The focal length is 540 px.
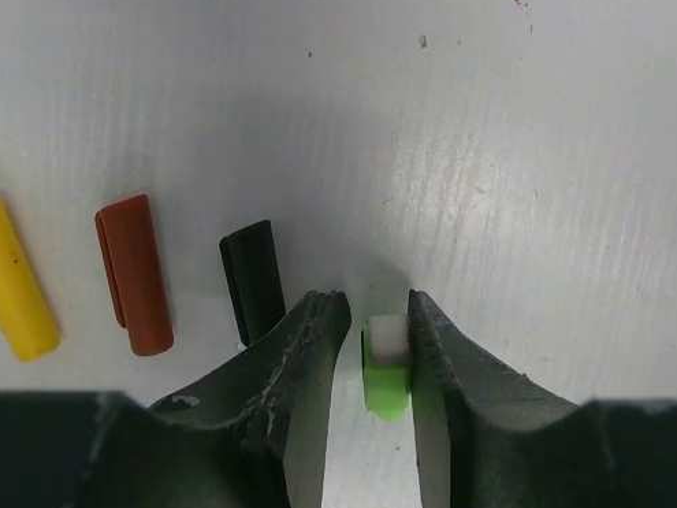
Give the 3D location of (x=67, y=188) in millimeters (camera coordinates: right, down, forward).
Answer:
(-69, -17, 141)

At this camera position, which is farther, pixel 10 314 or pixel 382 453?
pixel 382 453

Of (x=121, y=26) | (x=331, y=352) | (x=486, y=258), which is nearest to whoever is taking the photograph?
(x=331, y=352)

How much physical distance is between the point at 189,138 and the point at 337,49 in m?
0.044

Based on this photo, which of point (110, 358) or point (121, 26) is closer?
point (121, 26)

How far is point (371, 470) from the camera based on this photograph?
6.57 inches

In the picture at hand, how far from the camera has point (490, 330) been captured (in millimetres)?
158

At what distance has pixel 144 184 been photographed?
141 millimetres

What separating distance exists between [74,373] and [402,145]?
110 millimetres

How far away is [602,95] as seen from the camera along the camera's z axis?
5.59 inches

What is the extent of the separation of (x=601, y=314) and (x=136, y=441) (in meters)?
0.155

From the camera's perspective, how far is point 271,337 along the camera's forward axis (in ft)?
0.351

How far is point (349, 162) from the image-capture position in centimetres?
14.3

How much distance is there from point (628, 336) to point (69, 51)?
0.574 feet

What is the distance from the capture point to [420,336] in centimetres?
10.6

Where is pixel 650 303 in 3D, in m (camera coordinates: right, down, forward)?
(0.096, 0.015, 0.158)

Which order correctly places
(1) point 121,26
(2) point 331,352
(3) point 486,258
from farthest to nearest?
(3) point 486,258, (1) point 121,26, (2) point 331,352

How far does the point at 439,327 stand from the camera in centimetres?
10.9

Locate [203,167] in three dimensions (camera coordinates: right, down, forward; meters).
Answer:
(-0.035, -0.023, 0.141)

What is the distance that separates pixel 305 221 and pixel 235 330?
0.037 meters

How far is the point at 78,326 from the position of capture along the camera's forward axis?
0.150 meters

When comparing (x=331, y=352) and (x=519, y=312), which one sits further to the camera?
(x=519, y=312)

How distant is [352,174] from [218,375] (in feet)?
0.240
